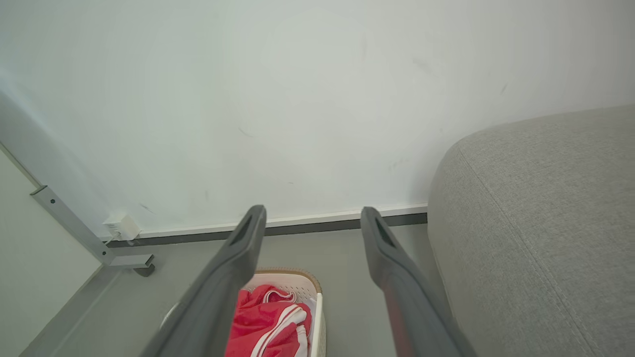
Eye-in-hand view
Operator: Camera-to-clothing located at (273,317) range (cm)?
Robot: 44.3 cm
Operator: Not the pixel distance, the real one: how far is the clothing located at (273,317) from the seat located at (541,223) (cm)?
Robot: 42.0 cm
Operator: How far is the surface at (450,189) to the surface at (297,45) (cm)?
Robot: 40.0 cm
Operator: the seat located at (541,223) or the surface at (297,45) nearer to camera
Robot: the seat located at (541,223)
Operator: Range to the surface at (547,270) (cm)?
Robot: 20.9 cm
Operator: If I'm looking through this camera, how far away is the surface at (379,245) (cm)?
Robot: 8.6 cm
